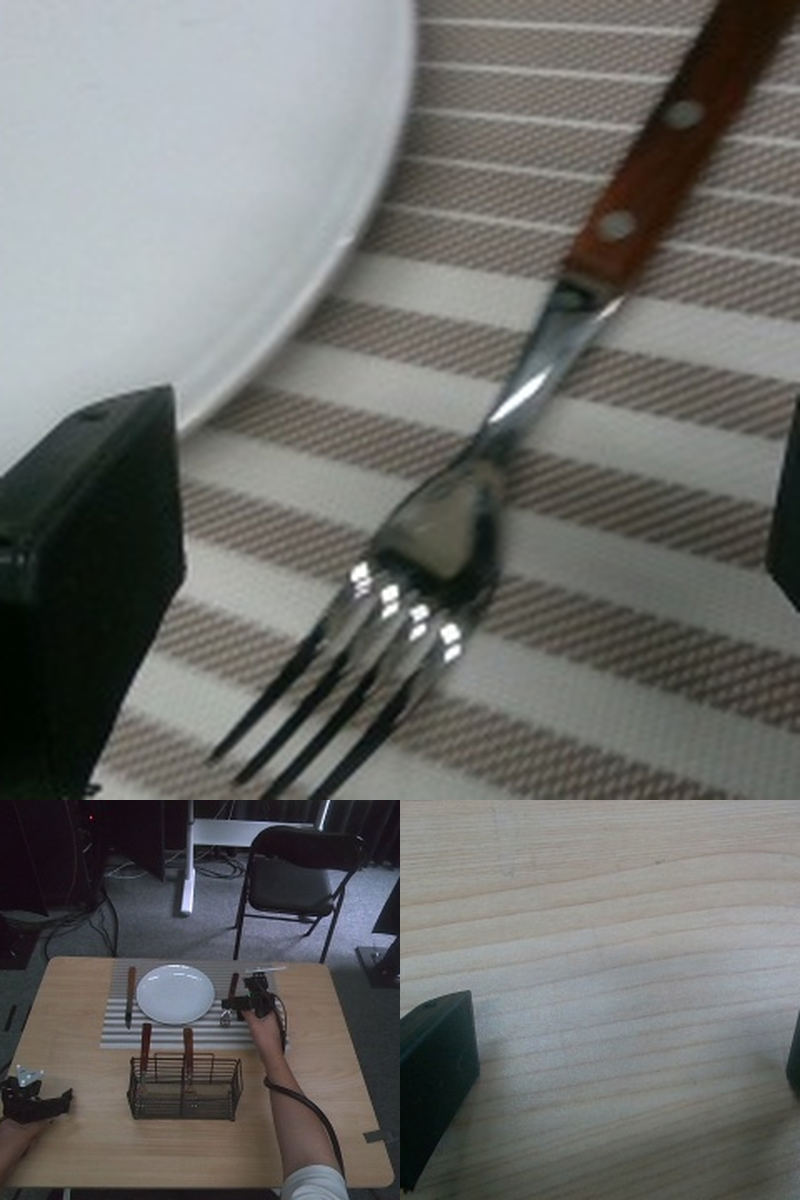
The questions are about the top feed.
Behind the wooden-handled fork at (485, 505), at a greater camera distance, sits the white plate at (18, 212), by 6 centimeters.
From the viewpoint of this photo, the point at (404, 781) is 14 centimeters away.
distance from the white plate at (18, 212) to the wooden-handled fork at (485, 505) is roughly 14 centimeters
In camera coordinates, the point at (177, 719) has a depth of 16 centimeters.
